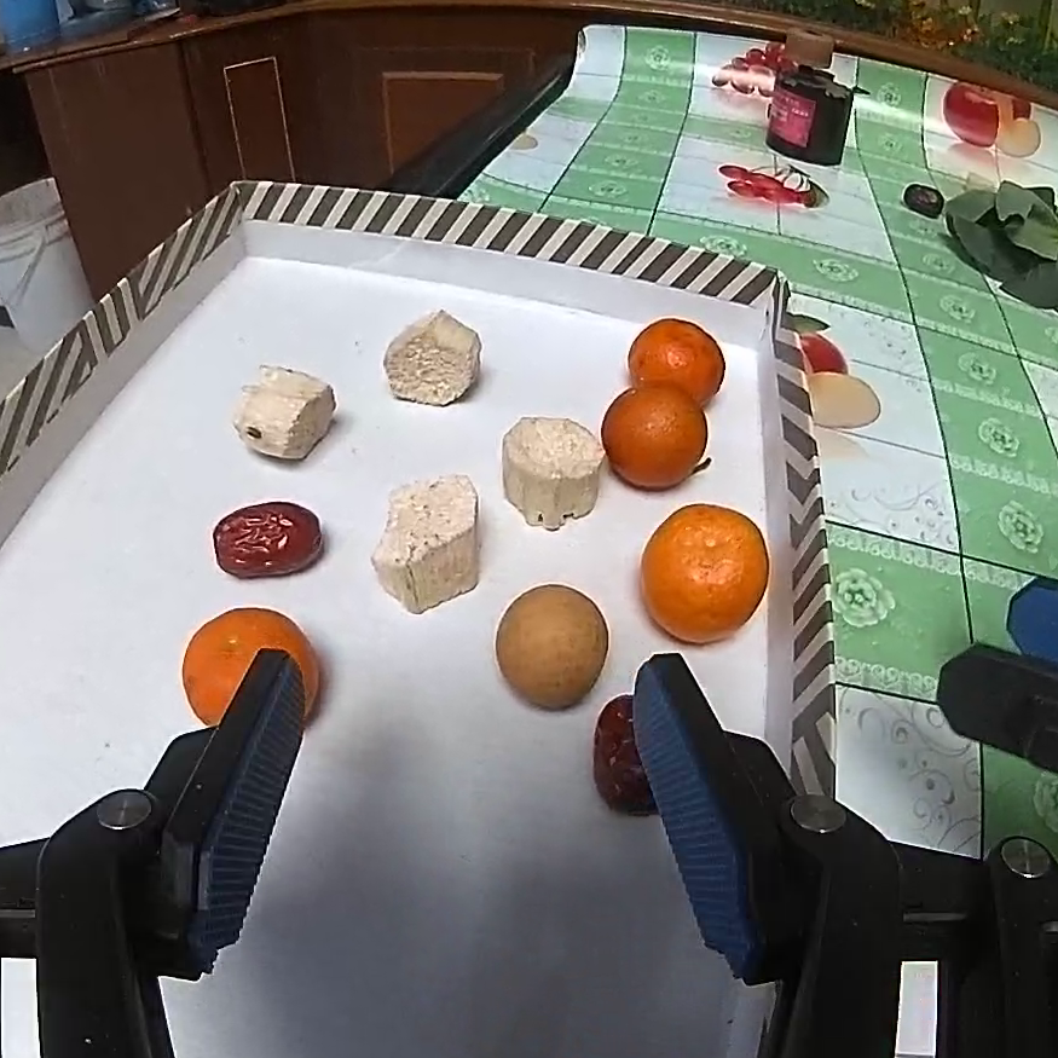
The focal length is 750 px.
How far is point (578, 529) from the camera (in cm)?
20.7
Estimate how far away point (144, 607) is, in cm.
18.3
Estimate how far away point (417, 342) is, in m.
0.226
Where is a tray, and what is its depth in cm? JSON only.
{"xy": [472, 960], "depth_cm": 12.7}
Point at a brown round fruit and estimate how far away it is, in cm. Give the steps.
Position in the image: (551, 639)
Endpoints: (524, 699), (578, 591)
Size in pixels = √((578 − 524)² + (699 − 591)²) = 121 px
True size ≈ 2.7 cm
Depth = focal length × true size / size in pixels = 750 × 2.7 / 121 = 16.7 cm
